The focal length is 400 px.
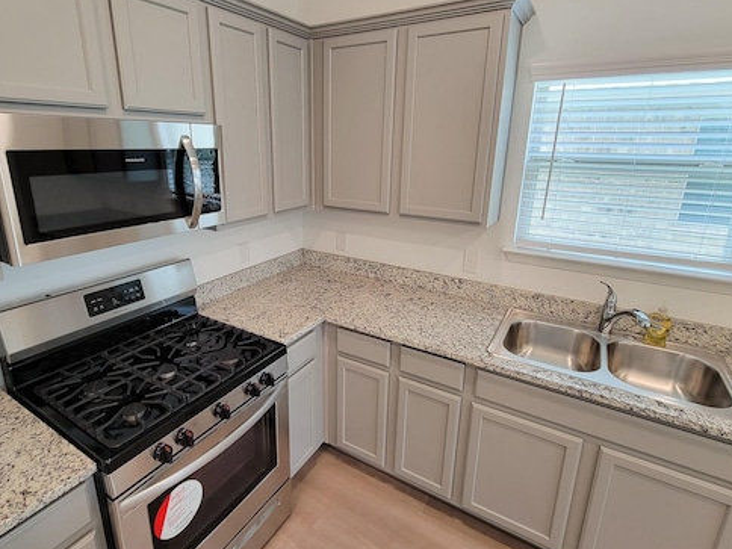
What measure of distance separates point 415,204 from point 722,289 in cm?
131

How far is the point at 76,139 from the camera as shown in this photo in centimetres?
111

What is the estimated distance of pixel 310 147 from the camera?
2.18 metres

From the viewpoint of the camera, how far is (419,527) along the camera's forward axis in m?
2.01

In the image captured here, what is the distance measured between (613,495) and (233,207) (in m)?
1.89

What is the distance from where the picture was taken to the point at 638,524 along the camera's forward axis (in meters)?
1.59

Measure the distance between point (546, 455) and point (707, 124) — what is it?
1472 millimetres

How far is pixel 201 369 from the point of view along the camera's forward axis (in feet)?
4.82

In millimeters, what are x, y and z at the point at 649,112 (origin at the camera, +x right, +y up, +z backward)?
(1186, 688, -1725)

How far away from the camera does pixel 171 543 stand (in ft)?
4.40

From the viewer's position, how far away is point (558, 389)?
5.16ft

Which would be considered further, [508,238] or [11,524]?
[508,238]

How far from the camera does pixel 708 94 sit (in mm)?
1624

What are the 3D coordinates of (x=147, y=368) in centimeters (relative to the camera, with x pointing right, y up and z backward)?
(-83, -35, -148)

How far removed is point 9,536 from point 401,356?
1.42 m

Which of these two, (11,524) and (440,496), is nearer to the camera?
(11,524)

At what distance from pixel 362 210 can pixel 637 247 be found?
130 centimetres

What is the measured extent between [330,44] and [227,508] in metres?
2.15

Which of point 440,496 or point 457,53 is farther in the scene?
point 440,496

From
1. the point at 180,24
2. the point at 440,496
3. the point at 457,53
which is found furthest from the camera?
the point at 440,496

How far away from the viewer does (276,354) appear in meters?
1.65

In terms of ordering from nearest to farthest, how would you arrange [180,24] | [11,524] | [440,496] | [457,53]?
[11,524]
[180,24]
[457,53]
[440,496]

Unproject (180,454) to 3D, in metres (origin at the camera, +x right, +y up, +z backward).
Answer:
(-0.60, -0.57, -1.27)
